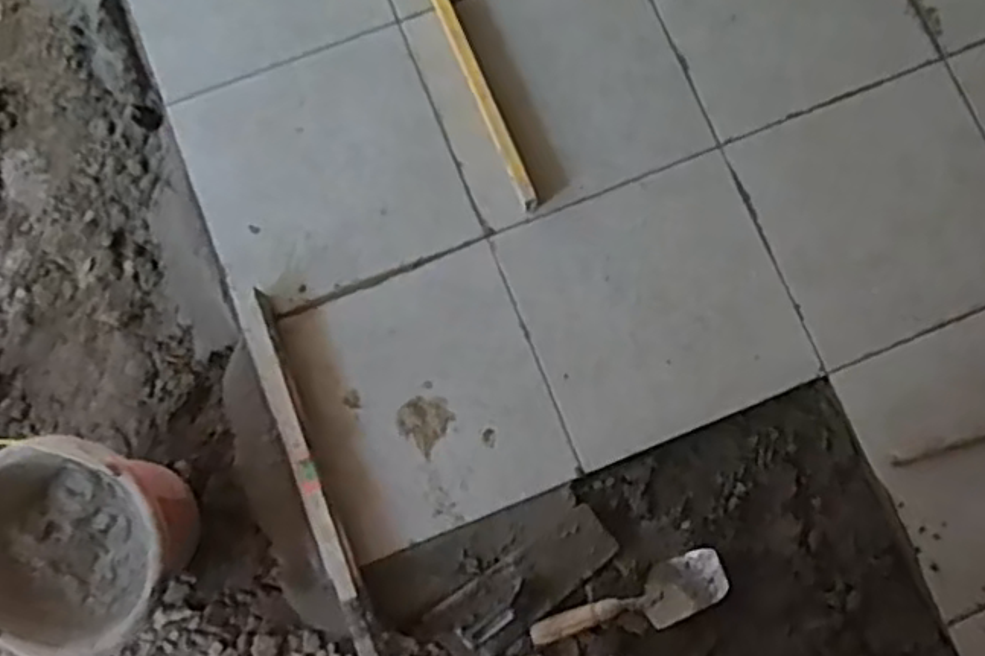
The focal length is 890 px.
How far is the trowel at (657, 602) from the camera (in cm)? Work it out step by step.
Opposite edges: (533, 646), (721, 559)
Real span ≈ 30.2 cm
Span in pixels = √((721 − 533)² + (646 − 559)²) = 207 px
Distance = focal length × real span ÷ span in pixels = 890 × 30.2 ÷ 207 = 129.8 cm
